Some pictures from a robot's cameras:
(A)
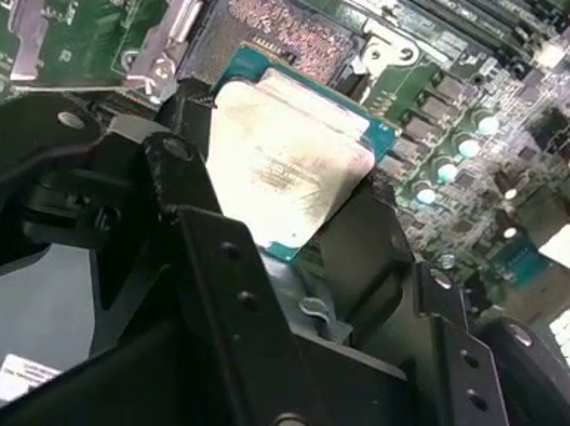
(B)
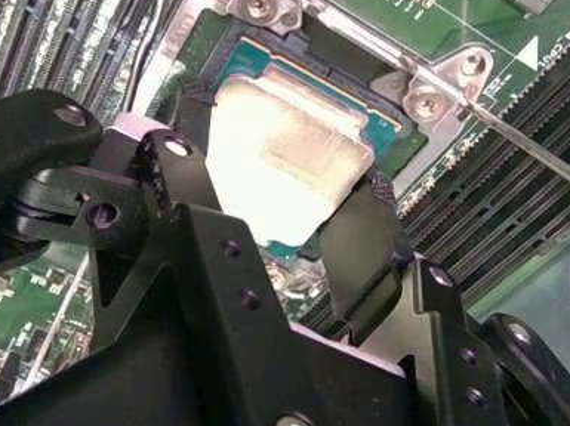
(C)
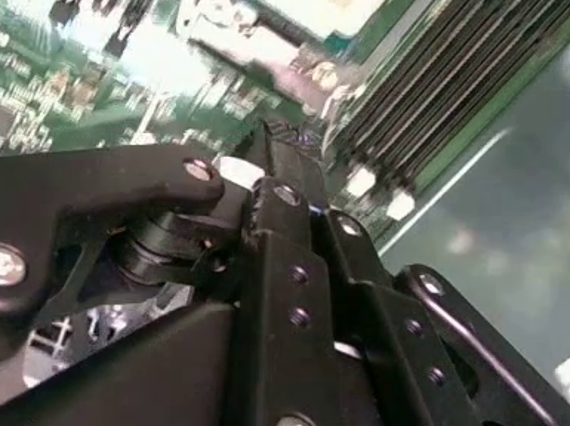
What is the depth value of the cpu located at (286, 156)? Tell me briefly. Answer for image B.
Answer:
Somewhere near 14.4 centimeters.
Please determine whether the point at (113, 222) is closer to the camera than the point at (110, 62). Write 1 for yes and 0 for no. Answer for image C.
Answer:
1
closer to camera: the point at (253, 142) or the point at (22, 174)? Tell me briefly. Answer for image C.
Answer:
the point at (22, 174)
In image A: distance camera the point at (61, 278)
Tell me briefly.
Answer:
The camera is 22.0 centimeters from the point at (61, 278).
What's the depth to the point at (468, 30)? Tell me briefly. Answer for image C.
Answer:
It's roughly 21.2 centimeters from the lens.
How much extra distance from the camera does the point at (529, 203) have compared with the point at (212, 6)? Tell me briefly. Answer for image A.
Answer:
It's 6.2 centimeters farther away.
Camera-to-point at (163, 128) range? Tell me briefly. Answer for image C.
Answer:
Close to 22.9 centimeters.
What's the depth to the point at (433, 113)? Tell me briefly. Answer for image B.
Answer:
The depth is 14.1 centimeters.
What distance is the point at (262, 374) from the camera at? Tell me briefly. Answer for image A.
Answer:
I'd say 6.8 centimeters.
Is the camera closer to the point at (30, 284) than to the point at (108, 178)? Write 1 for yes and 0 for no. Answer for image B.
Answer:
0
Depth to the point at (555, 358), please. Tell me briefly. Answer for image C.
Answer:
It's about 16.9 centimeters away.
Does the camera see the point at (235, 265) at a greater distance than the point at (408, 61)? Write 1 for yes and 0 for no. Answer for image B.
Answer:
0
